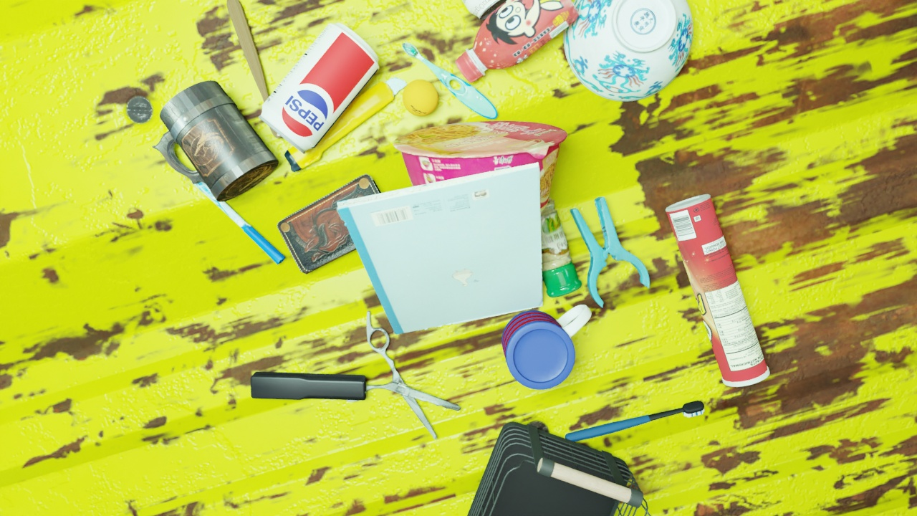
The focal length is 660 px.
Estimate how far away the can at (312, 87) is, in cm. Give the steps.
Edge pixels: (359, 37), (278, 135)
Real size parallel to the image plane ≈ 13.9 cm
Size in the image = √((359 - 278)² + (135 - 37)²) = 127 px
Distance from the camera = focal length × real size / size in the image = 660 × 13.9 / 127 = 72.2 cm
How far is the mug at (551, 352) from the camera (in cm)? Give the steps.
Edge pixels: (505, 327), (583, 326)
Real size parallel to the image plane ≈ 8.8 cm
Size in the image = √((583 - 505)² + (327 - 326)²) = 78 px
Distance from the camera = focal length × real size / size in the image = 660 × 8.8 / 78 = 74.5 cm
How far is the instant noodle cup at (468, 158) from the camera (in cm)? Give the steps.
Edge pixels: (395, 141), (555, 168)
Real size parallel to the image plane ≈ 16.9 cm
Size in the image = √((555 - 395)² + (168 - 141)²) = 162 px
Distance from the camera = focal length × real size / size in the image = 660 × 16.9 / 162 = 68.9 cm
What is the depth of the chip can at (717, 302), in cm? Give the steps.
Edge pixels: (686, 198), (750, 385)
Real size parallel to the image plane ≈ 22.5 cm
Size in the image = √((750 - 686)² + (385 - 198)²) = 198 px
Distance from the camera = focal length × real size / size in the image = 660 × 22.5 / 198 = 75.0 cm
